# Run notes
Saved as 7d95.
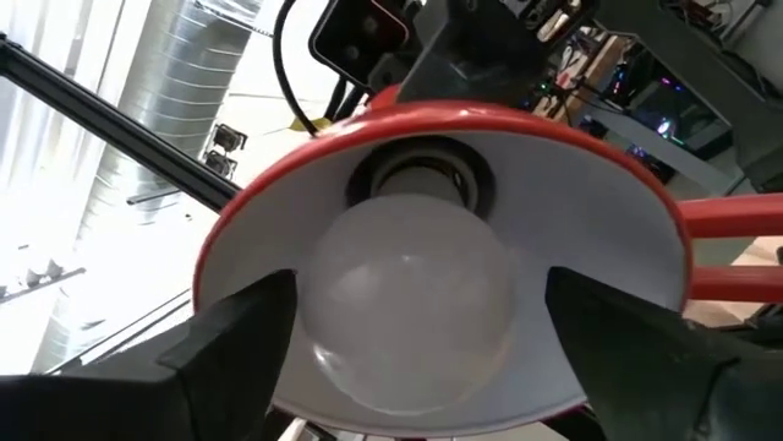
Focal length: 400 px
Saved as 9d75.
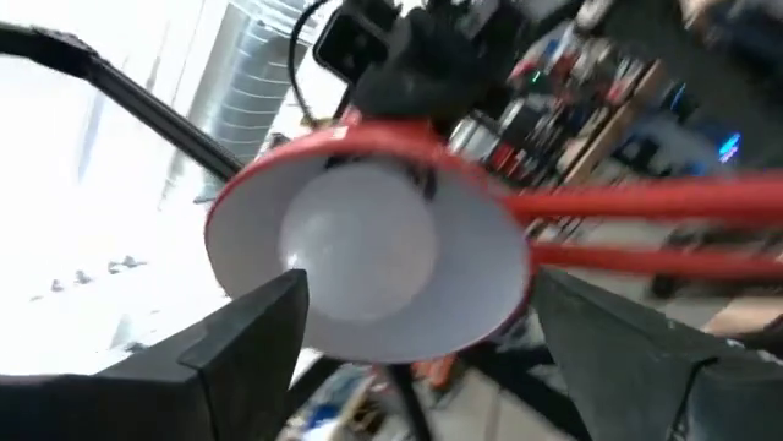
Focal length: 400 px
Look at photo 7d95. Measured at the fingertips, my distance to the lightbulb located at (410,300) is 18 mm.
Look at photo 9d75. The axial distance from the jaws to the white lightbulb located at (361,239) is 44 mm.
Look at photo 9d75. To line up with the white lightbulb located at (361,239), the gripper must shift left.
